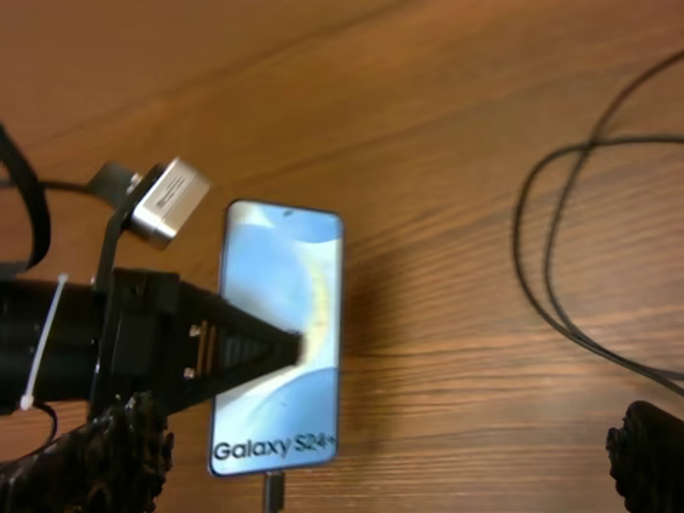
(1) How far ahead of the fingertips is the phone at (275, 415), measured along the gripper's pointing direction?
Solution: I'd say 13.0 cm.
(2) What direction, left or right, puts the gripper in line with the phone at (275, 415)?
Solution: Should be left.
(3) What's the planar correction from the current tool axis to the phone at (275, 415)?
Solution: Go 7.1 cm left and 12.2 cm down.
